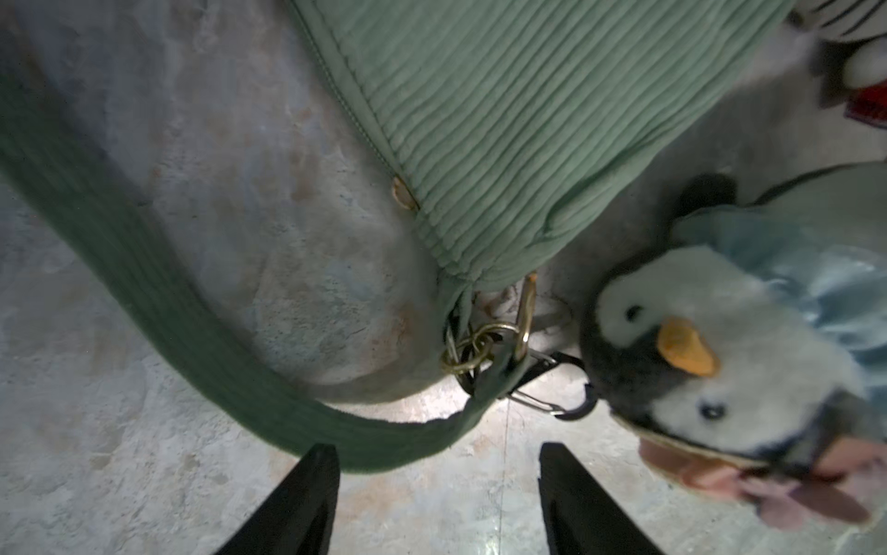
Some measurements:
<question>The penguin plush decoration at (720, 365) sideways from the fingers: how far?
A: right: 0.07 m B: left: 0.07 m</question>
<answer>A</answer>
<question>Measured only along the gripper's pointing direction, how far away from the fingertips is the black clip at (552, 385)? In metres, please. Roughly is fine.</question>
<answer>0.04 m</answer>
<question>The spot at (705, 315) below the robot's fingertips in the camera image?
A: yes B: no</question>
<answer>B</answer>
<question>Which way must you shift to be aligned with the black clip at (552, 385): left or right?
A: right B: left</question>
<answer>A</answer>
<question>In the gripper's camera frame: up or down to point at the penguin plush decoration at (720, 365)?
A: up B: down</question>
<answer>A</answer>
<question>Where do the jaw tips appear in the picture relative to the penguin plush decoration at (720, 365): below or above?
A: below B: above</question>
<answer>A</answer>
